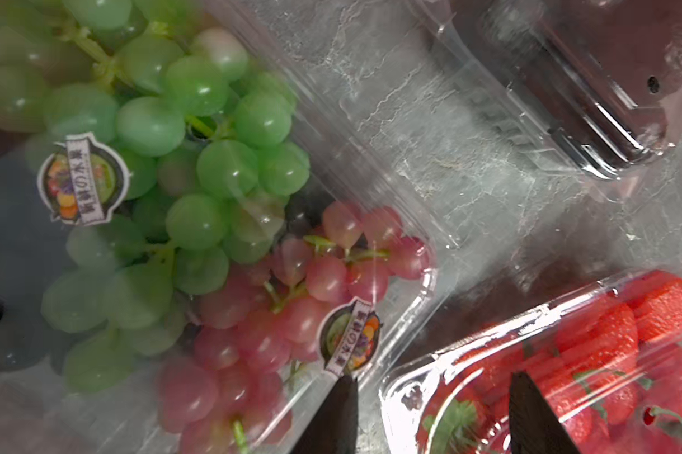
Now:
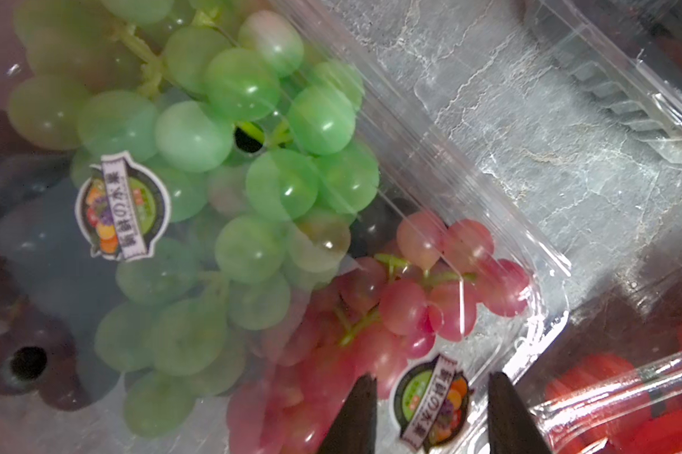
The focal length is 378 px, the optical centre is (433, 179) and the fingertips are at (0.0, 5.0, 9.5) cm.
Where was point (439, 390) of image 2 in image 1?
[356, 327]
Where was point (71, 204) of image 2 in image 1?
[32, 176]
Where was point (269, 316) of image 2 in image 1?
[210, 283]
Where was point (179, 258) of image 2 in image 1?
[127, 231]
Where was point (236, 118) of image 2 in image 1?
[188, 113]
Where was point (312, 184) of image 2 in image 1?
[254, 169]
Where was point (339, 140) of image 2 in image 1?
[278, 135]
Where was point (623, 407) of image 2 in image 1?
[496, 345]
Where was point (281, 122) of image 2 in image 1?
[225, 119]
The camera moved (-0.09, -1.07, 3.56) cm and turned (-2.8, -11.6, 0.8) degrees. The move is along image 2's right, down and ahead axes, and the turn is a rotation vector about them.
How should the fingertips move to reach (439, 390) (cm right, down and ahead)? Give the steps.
Match in image 1: (356, 327)
Lens distortion: small
Without the rotation = (356, 327) rotated by (2.8, 11.6, -0.8) degrees = (436, 304)
Shift in y = 304 - 390 = -86 px
Pixels from centre = 304 - 179 = 125 px
Depth = (focal length × move down - pixels from centre × move ahead) / shift = (378 × (-1.07) - 125 × 3.56) / (-86) = (-404.46 - 445) / (-86) = -849.46 / (-86) = 9.9 cm
Right of the camera ≈ 0.2 cm
Down from the camera ≈ 5.2 cm
Offset = (right, down, depth) - fingertips = (0.2, 5.2, 9.9) - (0.0, 5.0, 9.5) = (0.2, 0.2, 0.4) cm
Would the fingertips close on that exact spot? yes
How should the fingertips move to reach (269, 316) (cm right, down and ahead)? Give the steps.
Match in image 1: (210, 283)
Lens distortion: small
Without the rotation = (210, 283) rotated by (2.8, 11.6, -0.8) degrees = (306, 257)
Shift in y = 257 - 316 = -59 px
Pixels from centre = 257 - 179 = 78 px
Depth = (focal length × move down - pixels from centre × move ahead) / shift = (378 × (-1.07) - 78 × 3.56) / (-59) = (-404.46 - 277.68) / (-59) = -682.14 / (-59) = 11.6 cm
Right of the camera ≈ -5.0 cm
Down from the camera ≈ 3.9 cm
Offset = (right, down, depth) - fingertips = (-5.0, 3.9, 11.6) - (0.0, 5.0, 9.5) = (-5.0, -1.1, 2.1) cm
Would the fingertips close on that exact spot? no
